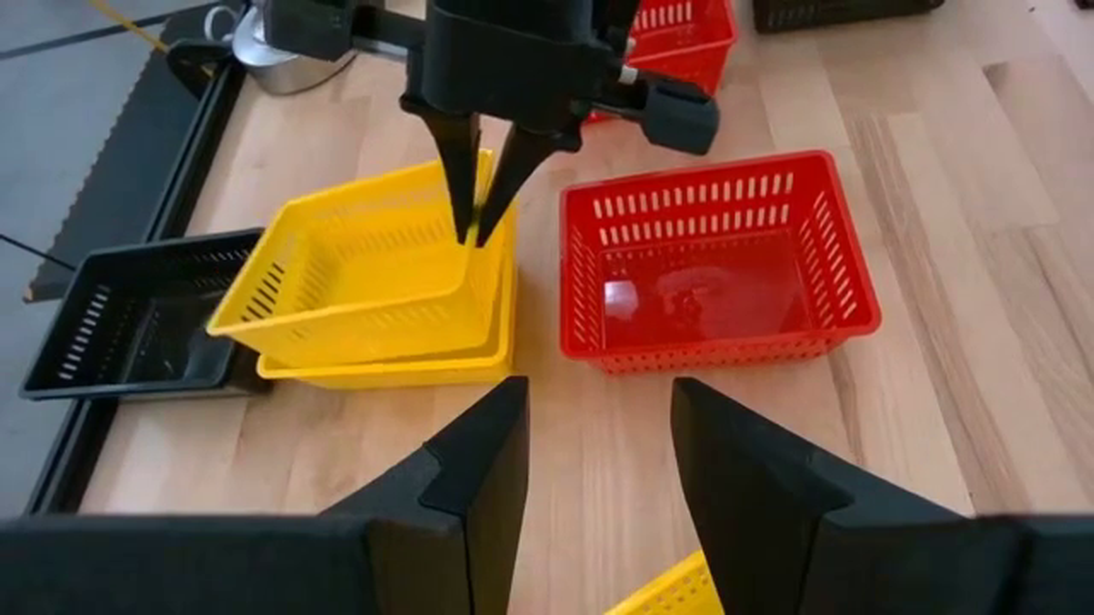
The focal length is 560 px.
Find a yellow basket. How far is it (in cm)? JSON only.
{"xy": [397, 265], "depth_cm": 38.0}
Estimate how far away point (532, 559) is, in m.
0.29
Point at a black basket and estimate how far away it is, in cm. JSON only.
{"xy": [127, 347], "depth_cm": 40.9}
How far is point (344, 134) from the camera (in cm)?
48.7
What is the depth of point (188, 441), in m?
0.37
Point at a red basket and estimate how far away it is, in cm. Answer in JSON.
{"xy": [715, 275], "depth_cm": 33.8}
